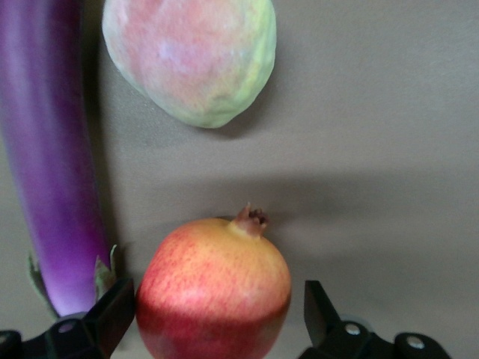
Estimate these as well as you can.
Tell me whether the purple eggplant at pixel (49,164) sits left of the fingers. Yes
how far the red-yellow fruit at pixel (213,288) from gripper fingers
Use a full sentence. The red-yellow fruit at pixel (213,288) sits 4.3 centimetres from the gripper's fingertips.
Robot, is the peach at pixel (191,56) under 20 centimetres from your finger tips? Yes
